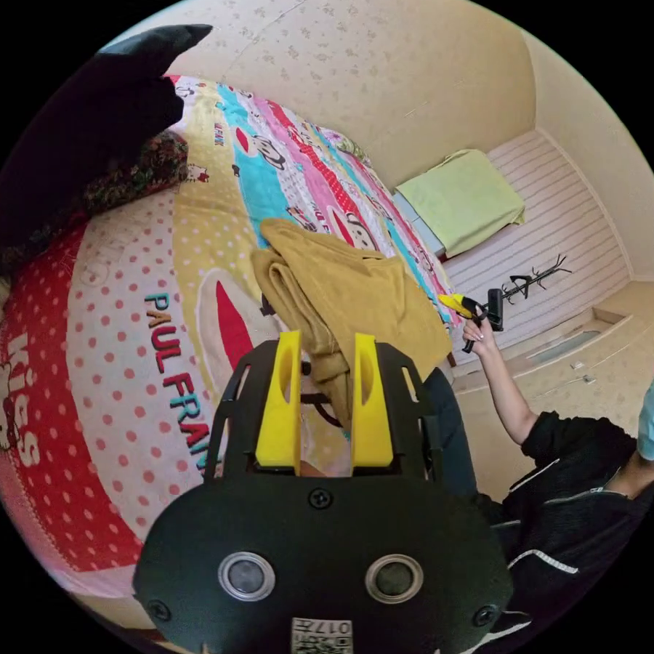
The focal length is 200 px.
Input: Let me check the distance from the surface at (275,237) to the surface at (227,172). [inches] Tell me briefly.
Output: distance from the surface at (275,237) to the surface at (227,172) is roughly 8.4 in
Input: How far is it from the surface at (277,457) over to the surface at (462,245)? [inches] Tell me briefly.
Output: The Euclidean distance from the surface at (277,457) to the surface at (462,245) measures 109.6 in.
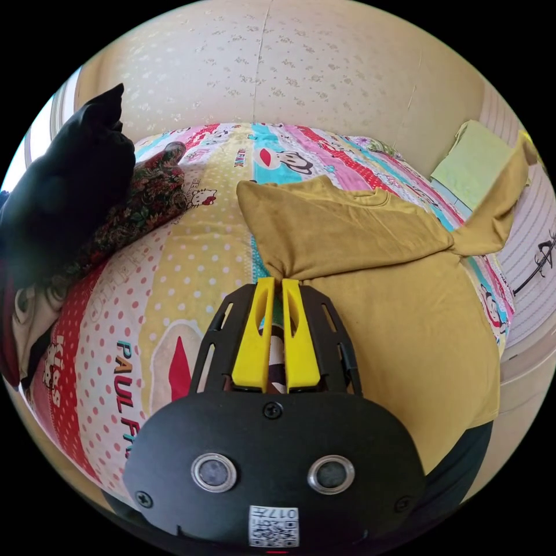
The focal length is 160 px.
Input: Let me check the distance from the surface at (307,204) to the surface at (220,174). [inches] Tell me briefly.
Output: distance from the surface at (307,204) to the surface at (220,174) is roughly 8.8 in
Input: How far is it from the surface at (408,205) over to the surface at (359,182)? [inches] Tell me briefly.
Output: The Euclidean distance from the surface at (408,205) to the surface at (359,182) measures 6.5 in.
